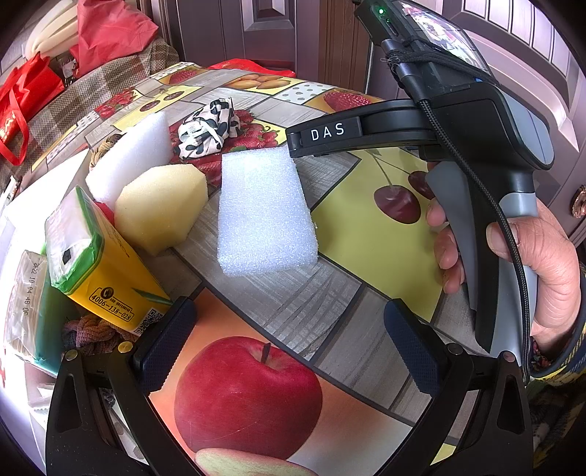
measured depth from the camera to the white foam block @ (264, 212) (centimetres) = 12
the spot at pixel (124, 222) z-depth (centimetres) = 11
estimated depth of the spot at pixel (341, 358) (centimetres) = 10
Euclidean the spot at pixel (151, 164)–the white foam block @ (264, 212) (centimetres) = 12
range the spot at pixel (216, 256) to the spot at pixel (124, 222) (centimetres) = 7
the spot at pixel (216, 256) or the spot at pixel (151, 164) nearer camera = spot at pixel (216, 256)
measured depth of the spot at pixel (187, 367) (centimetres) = 9
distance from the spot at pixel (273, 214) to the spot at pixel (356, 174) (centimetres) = 9
